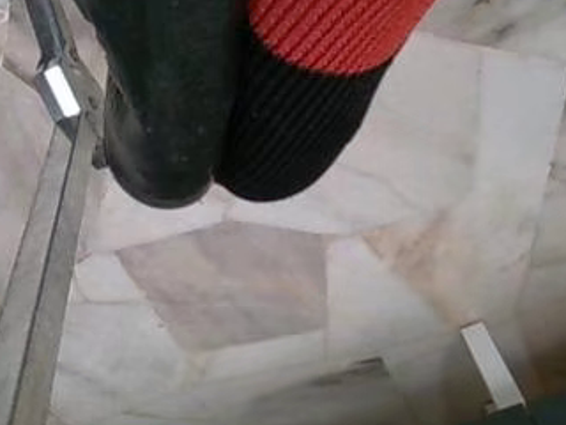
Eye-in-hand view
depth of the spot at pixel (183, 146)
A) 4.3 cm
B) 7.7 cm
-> B)
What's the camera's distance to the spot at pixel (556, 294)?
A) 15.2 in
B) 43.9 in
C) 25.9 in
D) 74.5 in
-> B)
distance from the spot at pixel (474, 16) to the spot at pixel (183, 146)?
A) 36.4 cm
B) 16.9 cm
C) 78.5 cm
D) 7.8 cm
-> C)
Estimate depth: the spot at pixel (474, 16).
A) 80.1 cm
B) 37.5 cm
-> A)
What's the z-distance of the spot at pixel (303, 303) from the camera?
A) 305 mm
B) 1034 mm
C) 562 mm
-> B)
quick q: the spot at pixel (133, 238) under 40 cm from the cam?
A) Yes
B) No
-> B)
